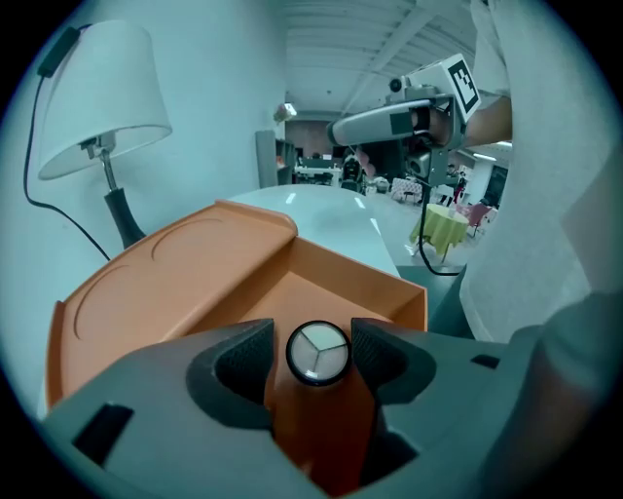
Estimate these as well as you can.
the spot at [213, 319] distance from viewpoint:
0.08 m.
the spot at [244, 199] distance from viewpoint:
0.43 m.
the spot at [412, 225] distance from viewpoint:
2.45 m.
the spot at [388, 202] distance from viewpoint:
3.41 m.
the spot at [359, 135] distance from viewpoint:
0.11 m.
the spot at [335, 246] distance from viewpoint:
0.25 m.
